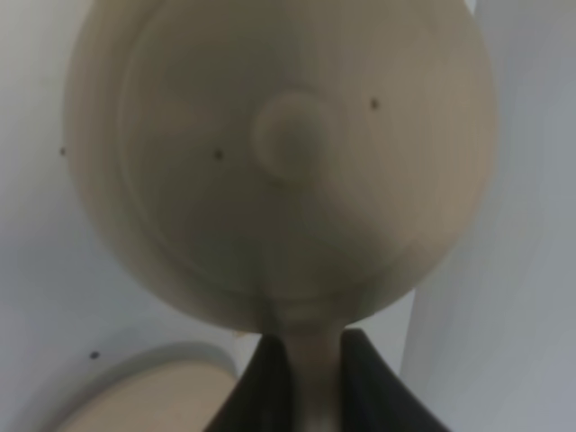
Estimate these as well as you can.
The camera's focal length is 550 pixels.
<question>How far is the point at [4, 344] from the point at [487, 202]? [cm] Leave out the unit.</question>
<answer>32</answer>
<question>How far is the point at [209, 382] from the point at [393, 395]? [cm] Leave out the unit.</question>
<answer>20</answer>
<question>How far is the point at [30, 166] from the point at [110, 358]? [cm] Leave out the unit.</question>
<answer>9</answer>
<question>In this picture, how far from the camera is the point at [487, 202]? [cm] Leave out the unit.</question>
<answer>40</answer>
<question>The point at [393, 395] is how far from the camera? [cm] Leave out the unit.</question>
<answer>9</answer>
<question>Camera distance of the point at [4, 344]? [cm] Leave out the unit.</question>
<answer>19</answer>
